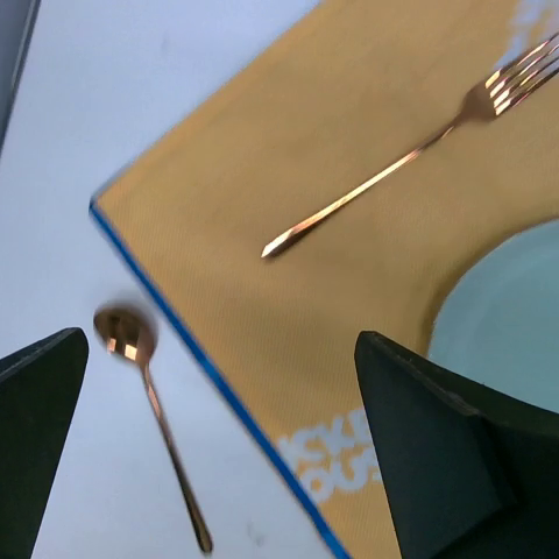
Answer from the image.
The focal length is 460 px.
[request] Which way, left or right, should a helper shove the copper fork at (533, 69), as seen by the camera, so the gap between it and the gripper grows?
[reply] right
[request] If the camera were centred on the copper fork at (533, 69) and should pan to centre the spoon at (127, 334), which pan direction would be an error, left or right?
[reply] right
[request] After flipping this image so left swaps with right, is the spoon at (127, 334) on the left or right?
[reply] right
